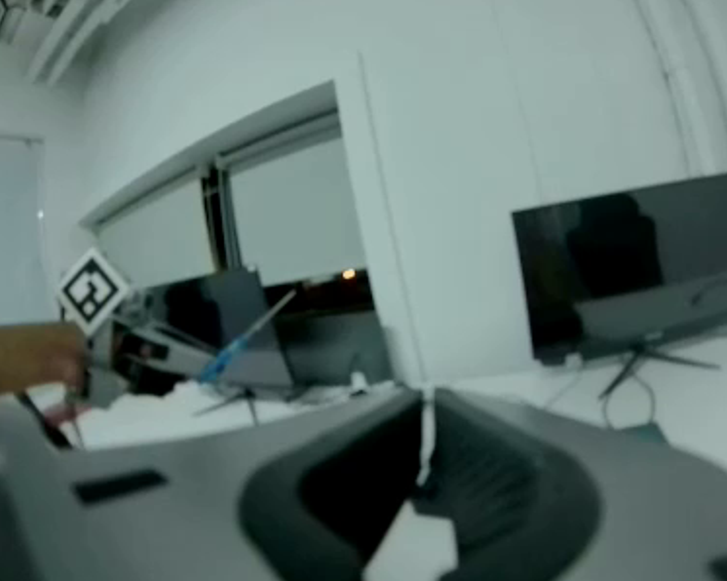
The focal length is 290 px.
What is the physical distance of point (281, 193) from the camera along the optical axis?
4.057 ft

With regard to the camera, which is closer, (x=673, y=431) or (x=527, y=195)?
(x=673, y=431)

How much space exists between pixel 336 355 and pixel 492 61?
107.1cm

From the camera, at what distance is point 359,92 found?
0.831 m

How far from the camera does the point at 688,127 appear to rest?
1.506 ft

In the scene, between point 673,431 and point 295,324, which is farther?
point 295,324

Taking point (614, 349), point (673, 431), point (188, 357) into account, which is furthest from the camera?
point (614, 349)

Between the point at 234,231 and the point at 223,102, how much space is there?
0.576 metres

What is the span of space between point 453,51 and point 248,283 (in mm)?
934

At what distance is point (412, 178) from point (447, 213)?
156 mm

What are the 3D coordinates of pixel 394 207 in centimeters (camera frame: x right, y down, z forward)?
(9.3, -25.8, 89.2)

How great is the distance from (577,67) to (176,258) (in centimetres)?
199.5

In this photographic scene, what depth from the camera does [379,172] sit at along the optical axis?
0.864 meters

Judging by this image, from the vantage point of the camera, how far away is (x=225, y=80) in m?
1.071

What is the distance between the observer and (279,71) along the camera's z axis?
0.959 metres

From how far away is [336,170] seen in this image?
111.8 cm

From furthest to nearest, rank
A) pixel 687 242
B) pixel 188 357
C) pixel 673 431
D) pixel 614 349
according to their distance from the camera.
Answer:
1. pixel 614 349
2. pixel 687 242
3. pixel 673 431
4. pixel 188 357

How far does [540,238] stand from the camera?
0.545 metres

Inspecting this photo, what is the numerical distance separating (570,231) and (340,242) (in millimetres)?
843

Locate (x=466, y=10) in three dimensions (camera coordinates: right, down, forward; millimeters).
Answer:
(299, -919, 671)

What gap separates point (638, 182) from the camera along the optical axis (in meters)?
0.603

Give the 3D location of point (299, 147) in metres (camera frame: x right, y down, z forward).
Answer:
(-0.289, -0.591, 1.163)

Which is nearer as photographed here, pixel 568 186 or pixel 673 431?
pixel 673 431
